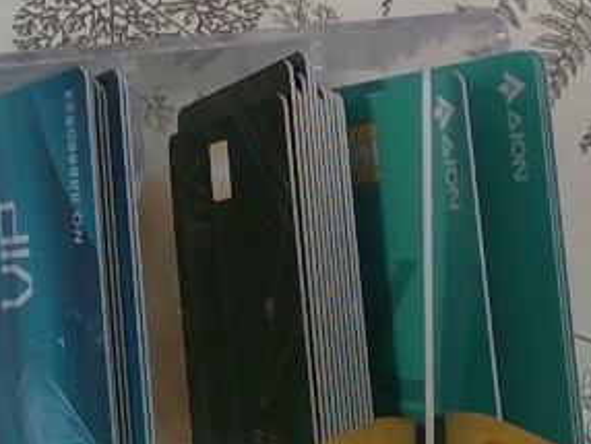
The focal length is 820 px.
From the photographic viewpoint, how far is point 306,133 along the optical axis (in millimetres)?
135

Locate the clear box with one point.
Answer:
(32, 65)

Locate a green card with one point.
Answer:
(428, 269)

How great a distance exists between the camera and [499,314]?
136mm

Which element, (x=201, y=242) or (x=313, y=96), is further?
(x=201, y=242)

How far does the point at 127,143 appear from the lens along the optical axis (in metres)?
0.15

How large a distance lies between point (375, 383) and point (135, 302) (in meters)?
0.04

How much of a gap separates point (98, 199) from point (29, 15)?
2.90 inches

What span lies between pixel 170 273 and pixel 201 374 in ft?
0.10

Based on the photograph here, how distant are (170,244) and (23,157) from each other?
0.04 m

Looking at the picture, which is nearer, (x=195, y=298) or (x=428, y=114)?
(x=428, y=114)

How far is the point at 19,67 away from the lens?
19.9 centimetres

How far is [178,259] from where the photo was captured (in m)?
0.18

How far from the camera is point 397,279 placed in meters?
0.13

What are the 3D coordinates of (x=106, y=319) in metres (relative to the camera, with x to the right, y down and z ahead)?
(-0.032, 0.016, 0.148)

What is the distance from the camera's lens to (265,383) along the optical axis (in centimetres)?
14.7

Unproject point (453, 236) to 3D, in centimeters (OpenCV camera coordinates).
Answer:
(2.5, 0.2, 12.8)

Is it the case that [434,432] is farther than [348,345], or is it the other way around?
[348,345]

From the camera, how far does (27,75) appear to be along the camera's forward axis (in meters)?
0.20
